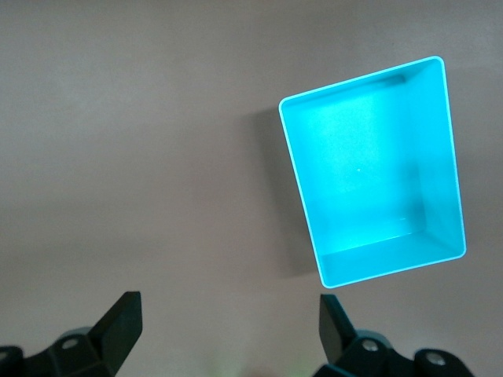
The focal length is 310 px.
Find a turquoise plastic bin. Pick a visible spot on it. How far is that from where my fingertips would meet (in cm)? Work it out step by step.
Where the fingertips would meet: at (233, 300), depth ≈ 16.4 cm
Turquoise plastic bin: at (448, 157), depth ≈ 46.5 cm
Ahead = object depth - fingertip depth = 46.5 - 16.4 = 30.1 cm
Right of the fingertips ≈ 31.1 cm
Down from the fingertips ≈ -11.0 cm
Straight-line distance = √(ahead² + right² + down²) = √(30.1² + 31.1² + (-11.0)²) = 44.7 cm
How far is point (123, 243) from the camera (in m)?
0.606
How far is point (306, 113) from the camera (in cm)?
54.1
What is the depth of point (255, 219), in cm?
59.0
